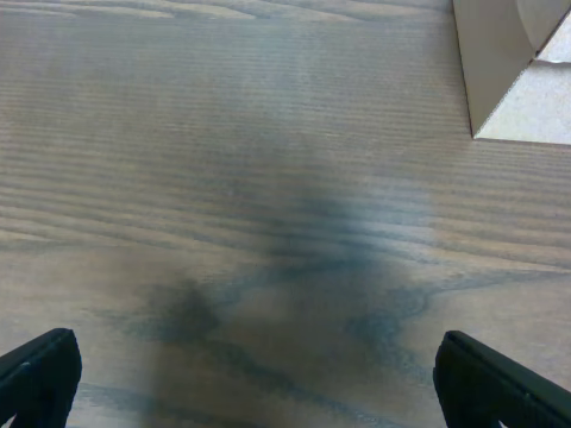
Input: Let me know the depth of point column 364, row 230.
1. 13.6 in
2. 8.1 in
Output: 2
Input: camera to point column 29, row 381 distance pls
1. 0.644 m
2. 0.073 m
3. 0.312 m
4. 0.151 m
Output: 2
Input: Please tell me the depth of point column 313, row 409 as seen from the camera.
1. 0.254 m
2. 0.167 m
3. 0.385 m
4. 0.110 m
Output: 2
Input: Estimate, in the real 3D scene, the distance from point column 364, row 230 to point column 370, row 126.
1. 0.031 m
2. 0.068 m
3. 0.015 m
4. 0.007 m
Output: 2
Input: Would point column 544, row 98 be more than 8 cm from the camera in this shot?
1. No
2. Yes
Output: 2
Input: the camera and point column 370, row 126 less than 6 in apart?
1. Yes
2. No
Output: 2
